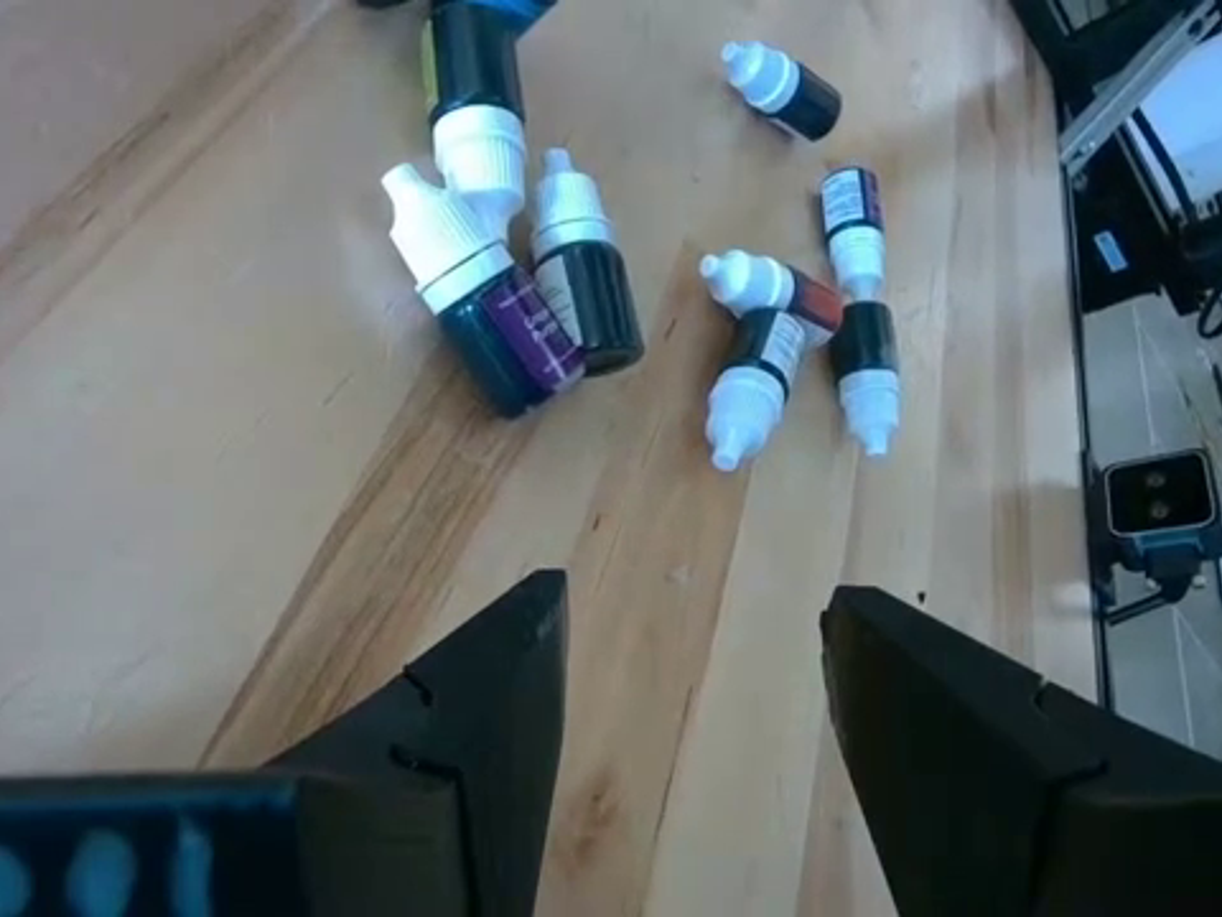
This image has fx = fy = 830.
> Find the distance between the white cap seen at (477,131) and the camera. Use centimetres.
12.6 centimetres.
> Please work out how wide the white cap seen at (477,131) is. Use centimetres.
1.2 centimetres.
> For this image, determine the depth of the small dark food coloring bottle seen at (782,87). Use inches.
7.7 inches.
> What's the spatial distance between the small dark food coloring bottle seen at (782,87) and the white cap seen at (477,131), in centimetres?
10.0 centimetres.
